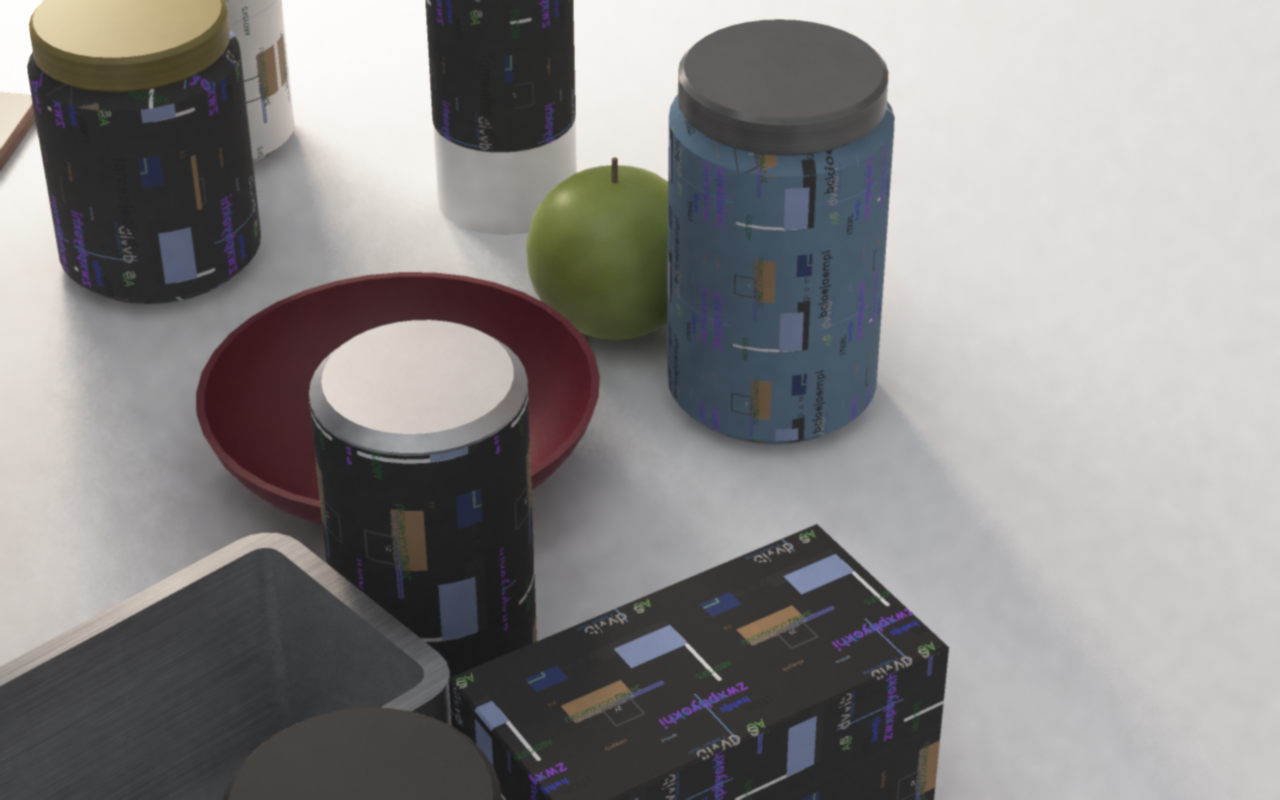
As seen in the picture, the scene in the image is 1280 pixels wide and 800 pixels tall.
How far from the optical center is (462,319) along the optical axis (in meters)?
0.943

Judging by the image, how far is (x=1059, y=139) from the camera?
1.090 metres

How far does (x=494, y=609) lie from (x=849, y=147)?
207 millimetres

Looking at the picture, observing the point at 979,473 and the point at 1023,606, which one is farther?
the point at 979,473

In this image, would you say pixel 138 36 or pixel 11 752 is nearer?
pixel 11 752

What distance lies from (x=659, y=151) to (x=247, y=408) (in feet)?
0.850

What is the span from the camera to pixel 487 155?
1007 millimetres

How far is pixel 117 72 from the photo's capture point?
0.923 m

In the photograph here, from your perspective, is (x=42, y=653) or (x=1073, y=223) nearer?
(x=42, y=653)

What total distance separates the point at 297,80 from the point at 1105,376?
16.05 inches

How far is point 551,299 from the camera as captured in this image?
0.945m

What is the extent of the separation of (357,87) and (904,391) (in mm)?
328

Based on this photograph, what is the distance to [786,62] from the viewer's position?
861 mm

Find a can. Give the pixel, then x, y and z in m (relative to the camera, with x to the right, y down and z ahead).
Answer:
(430, 483), at (-0.062, 0.025, 0.728)

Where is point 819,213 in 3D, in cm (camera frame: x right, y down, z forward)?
(6.2, -6.4, 85.0)

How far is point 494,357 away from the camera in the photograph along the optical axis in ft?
2.468

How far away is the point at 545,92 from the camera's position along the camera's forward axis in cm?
99.6

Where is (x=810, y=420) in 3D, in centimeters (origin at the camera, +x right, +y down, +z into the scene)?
(6.3, 0.8, 90.4)
